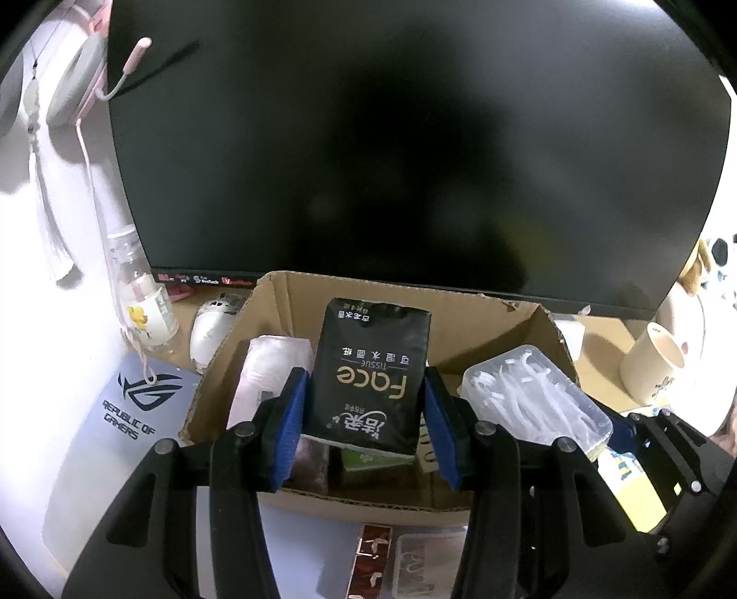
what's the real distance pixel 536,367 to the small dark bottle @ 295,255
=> There isn't a small dark bottle in this view.
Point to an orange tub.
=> There isn't an orange tub in this view.
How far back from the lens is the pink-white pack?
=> 0.132 m
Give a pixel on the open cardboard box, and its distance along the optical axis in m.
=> 498,332, 0.227 m
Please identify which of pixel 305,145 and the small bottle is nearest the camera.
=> Pixel 305,145
